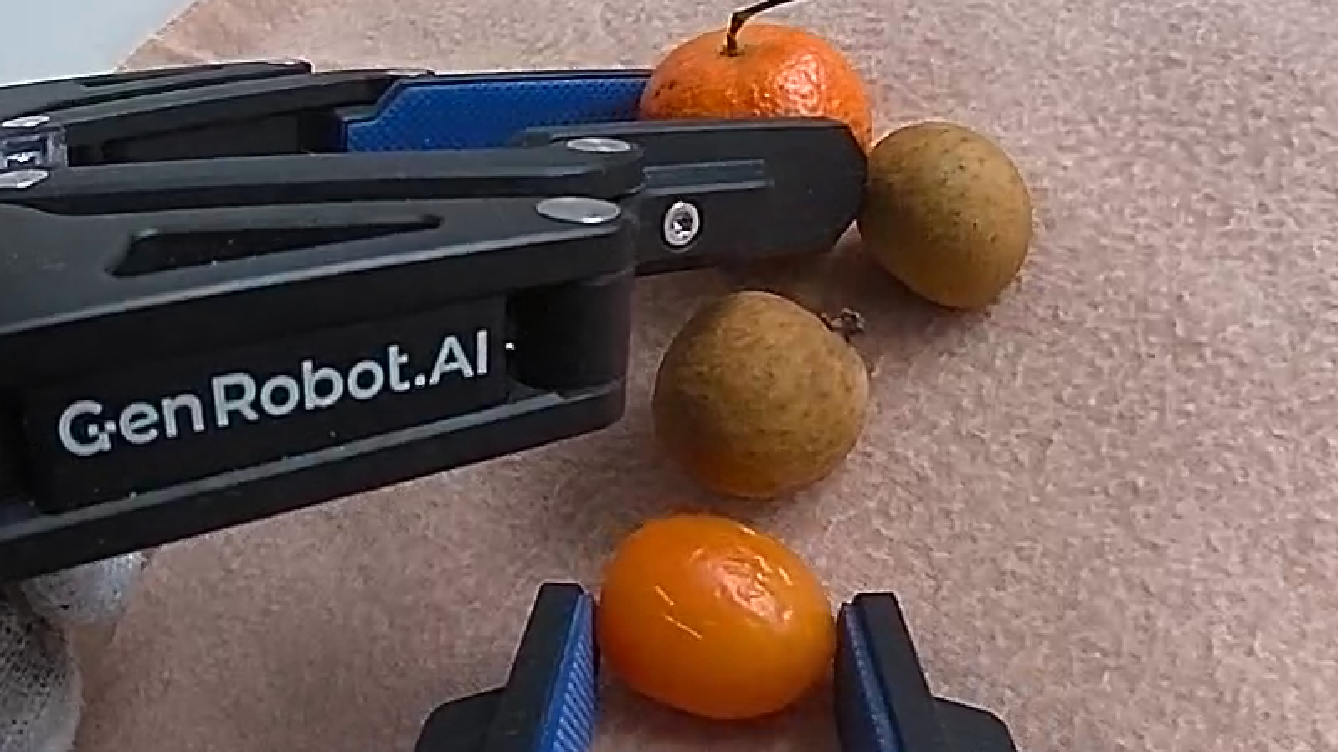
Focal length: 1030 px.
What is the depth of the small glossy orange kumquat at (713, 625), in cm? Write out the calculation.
Real size ~ 2.4 cm
Edge pixels: (694, 716), (737, 520)
Size in the image = sqrt((737 - 694)**2 + (716 - 520)**2) = 201 px
Depth = focal length * real size / size in the image = 1030 * 2.4 / 201 = 12.3 cm
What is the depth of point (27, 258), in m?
0.064
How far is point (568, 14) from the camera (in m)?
0.210
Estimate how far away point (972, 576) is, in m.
0.124
